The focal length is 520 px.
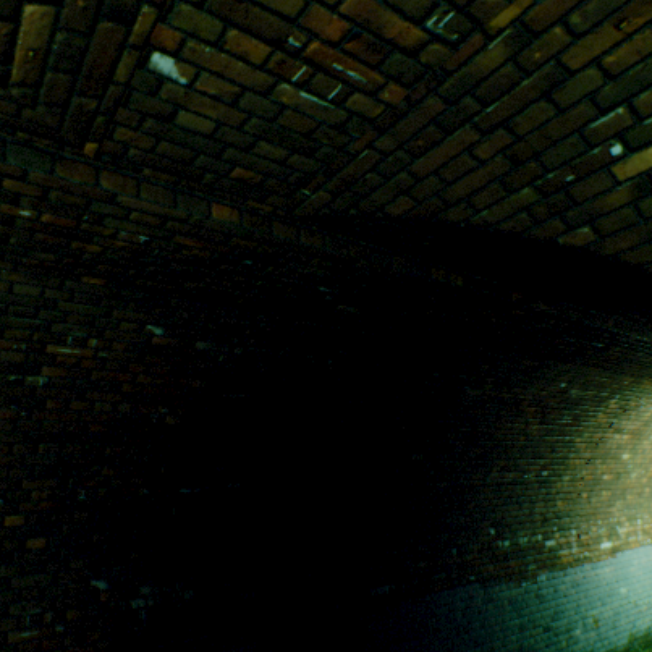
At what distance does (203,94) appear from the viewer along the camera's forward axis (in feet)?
5.83

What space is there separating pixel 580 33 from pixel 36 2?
1488 millimetres

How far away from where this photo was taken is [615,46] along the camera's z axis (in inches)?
65.9

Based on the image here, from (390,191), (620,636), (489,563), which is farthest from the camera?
(620,636)

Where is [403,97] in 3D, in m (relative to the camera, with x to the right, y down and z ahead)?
(0.25, -0.76, 1.89)

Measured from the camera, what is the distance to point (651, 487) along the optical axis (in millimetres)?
9646

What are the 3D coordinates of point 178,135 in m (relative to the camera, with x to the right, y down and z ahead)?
(-0.54, -0.68, 1.94)

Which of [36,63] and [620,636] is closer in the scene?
[36,63]

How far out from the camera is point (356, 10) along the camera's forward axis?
5.11 ft

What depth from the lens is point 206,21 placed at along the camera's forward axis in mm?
1534

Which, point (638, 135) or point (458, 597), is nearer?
point (638, 135)

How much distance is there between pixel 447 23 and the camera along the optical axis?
1633mm

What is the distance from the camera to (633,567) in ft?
28.8

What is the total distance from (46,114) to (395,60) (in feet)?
3.72

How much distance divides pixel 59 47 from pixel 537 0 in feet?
4.38

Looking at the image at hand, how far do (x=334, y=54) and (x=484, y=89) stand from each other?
1.72ft

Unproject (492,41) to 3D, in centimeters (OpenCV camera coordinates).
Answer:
(49, -83, 170)

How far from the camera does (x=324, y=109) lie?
190 cm

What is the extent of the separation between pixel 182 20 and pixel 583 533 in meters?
8.93

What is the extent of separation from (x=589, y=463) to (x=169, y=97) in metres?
8.41

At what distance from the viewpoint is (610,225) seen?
2142mm

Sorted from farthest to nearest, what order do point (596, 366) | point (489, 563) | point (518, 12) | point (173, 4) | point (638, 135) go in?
point (489, 563) > point (596, 366) > point (638, 135) > point (518, 12) > point (173, 4)

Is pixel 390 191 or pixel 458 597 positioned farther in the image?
pixel 458 597
